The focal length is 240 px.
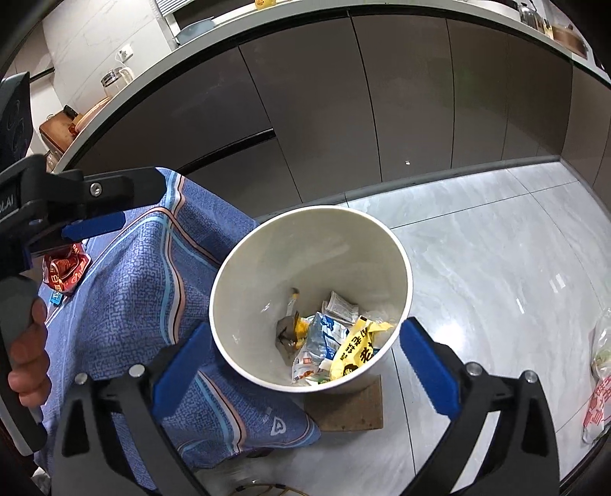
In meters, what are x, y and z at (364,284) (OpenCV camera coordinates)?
(0.084, 0.043, 0.330)

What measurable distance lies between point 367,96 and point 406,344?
762 millimetres

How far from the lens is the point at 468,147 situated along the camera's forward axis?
0.747 meters

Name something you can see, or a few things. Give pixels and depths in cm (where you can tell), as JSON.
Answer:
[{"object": "brown board", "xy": [351, 410], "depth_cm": 32.2}, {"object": "white round bin", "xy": [404, 267], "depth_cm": 18.8}, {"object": "dark brown wrapper", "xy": [288, 330], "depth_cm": 33.6}, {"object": "yellow snack wrapper", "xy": [357, 349], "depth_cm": 24.8}, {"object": "blue patterned tablecloth", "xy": [145, 289], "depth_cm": 15.0}, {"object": "red wrapper", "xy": [64, 269]}]

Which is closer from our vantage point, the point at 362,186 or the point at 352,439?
the point at 352,439

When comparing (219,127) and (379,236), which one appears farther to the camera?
(219,127)

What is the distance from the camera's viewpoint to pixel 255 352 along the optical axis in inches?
10.01

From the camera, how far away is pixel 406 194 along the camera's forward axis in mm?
896

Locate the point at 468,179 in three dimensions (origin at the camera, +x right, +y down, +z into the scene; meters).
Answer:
(0.734, -0.339, 0.841)

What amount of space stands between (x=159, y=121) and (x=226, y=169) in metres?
0.312

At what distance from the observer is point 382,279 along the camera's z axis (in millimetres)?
275

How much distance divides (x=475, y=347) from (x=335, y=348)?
50.5cm

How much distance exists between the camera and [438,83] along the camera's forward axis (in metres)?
0.547

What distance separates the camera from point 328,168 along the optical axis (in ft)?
2.712

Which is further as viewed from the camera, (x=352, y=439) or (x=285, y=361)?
(x=352, y=439)

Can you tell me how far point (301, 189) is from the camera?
0.890 metres

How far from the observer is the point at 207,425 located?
0.478 feet

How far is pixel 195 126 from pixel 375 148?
632 mm
